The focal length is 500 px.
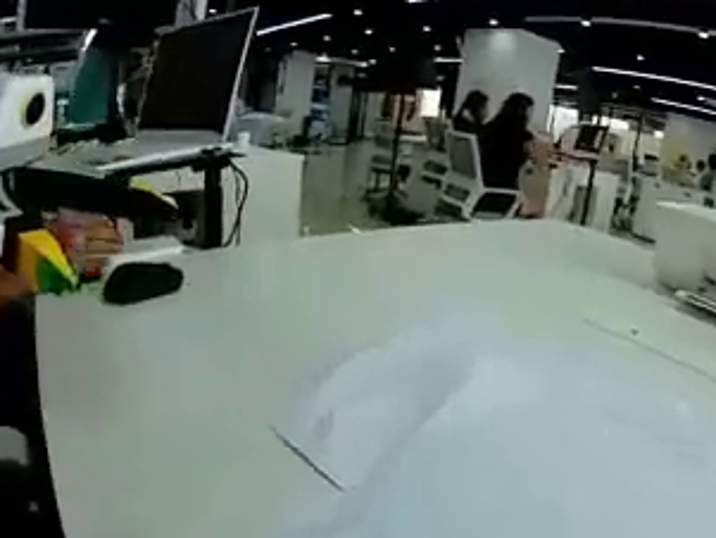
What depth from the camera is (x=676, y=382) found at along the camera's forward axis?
1.349ft

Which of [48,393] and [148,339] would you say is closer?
[48,393]

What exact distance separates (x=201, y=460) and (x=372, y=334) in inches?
9.07

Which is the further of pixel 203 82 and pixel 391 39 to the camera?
pixel 391 39

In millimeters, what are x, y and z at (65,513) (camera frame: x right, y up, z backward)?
(-183, -131, -235)

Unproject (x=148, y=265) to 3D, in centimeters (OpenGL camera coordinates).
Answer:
(-25.3, 1.1, -56.7)

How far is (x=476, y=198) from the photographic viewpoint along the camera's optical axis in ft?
9.992

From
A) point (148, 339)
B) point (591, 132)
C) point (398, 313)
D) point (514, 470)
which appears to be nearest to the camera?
point (514, 470)

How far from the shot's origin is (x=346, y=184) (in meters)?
5.254

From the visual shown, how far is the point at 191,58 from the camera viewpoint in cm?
87.6

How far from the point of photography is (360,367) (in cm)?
41.7

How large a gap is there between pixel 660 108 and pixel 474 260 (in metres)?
5.596

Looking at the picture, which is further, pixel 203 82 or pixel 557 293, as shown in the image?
pixel 203 82

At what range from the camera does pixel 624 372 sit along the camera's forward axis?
42.7 centimetres

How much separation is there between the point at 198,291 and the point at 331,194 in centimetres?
469.9

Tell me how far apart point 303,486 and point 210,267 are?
0.437 m

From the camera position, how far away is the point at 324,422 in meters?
0.339

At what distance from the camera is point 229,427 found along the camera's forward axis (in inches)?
12.97

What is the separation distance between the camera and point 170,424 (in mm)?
328

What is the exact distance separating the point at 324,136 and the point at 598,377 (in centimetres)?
535.6

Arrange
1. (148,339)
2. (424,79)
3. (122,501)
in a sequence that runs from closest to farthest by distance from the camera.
(122,501) < (148,339) < (424,79)

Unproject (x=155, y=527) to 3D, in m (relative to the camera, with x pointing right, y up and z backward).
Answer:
(-0.119, -0.134, -0.235)

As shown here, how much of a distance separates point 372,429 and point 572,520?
147 millimetres
